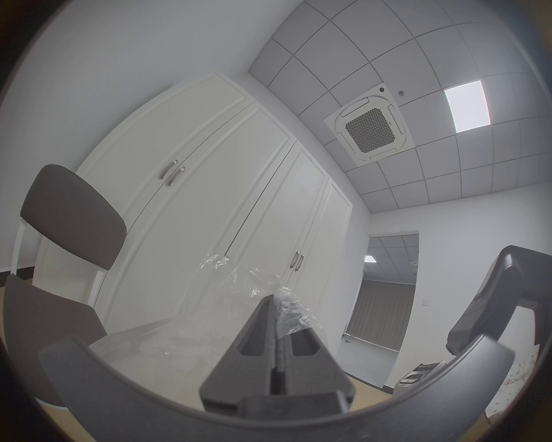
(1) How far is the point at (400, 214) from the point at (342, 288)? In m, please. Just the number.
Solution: 1.74
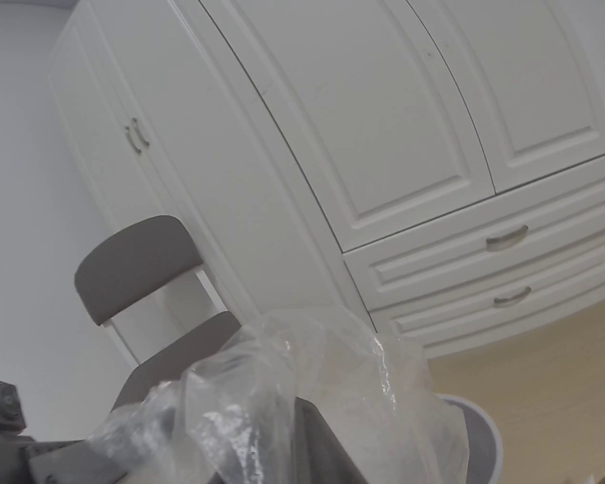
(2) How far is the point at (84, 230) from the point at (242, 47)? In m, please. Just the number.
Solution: 1.04
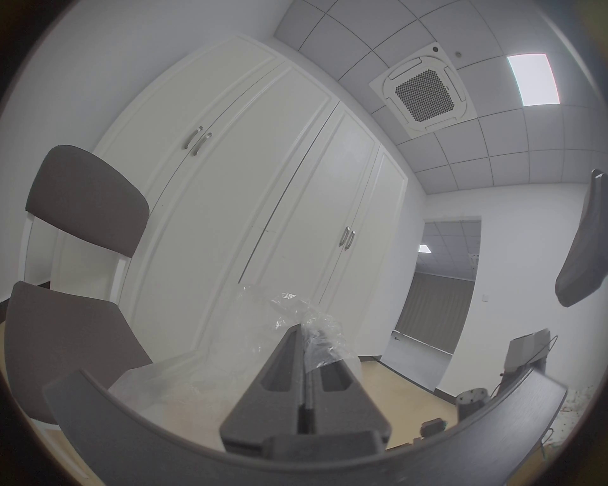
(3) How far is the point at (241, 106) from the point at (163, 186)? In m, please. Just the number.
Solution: 0.45
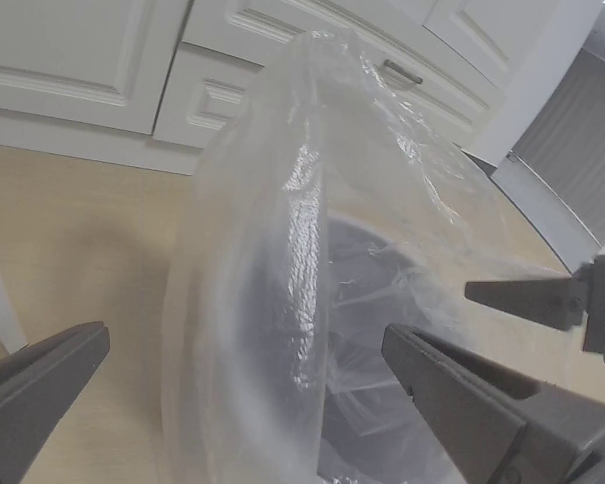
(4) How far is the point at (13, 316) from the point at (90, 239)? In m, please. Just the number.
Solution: 0.19
